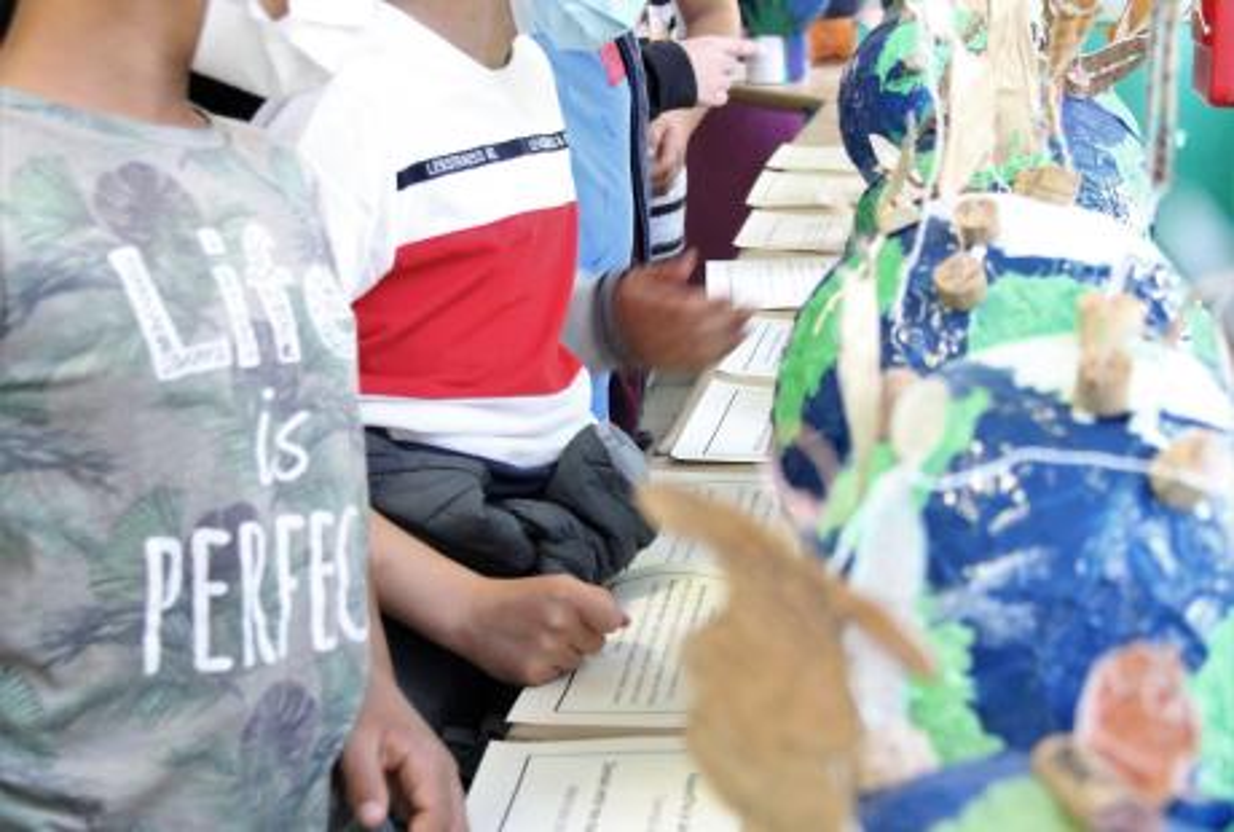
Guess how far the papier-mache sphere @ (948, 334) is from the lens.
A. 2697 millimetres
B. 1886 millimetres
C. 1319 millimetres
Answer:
B. 1886 millimetres
